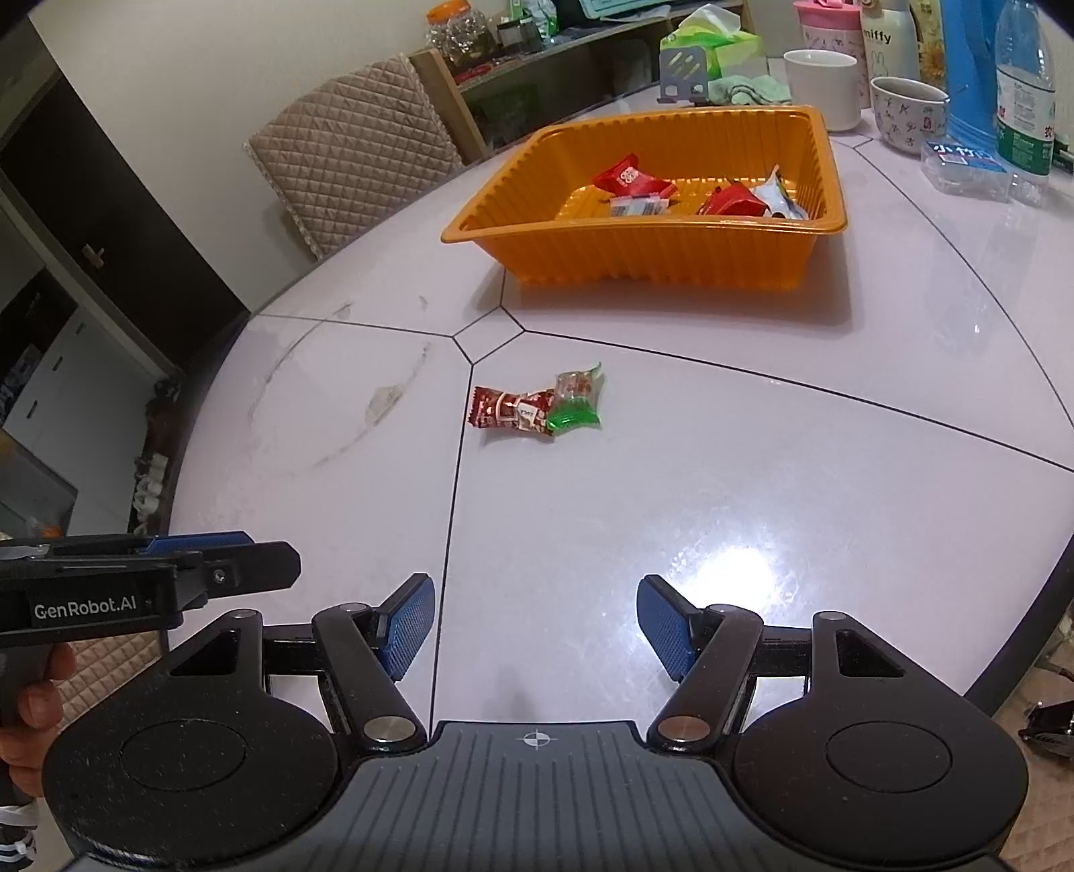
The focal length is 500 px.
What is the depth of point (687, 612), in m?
0.098
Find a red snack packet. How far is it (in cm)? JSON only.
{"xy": [624, 180], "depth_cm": 37.4}
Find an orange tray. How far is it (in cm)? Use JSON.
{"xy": [658, 246], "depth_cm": 28.9}
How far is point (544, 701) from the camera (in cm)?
20.8
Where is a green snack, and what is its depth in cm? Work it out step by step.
Pixel: (572, 410)
Edges: (553, 398), (596, 400)
Size in pixels = √((596 - 553)² + (400 - 398)²) = 43 px
True size ≈ 2.4 cm
Distance from the camera = focal length × true size / size in pixels = 500 × 2.4 / 43 = 27.9 cm
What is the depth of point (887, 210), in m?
0.295
